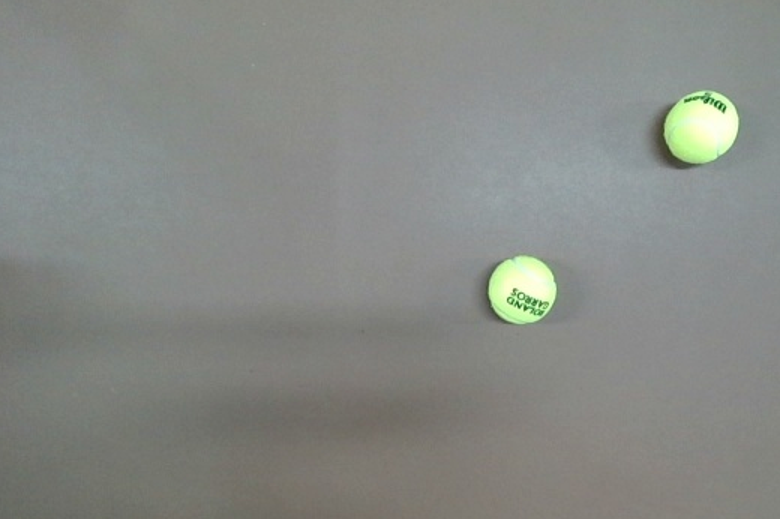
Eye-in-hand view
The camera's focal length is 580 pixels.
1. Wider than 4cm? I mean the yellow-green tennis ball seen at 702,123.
yes
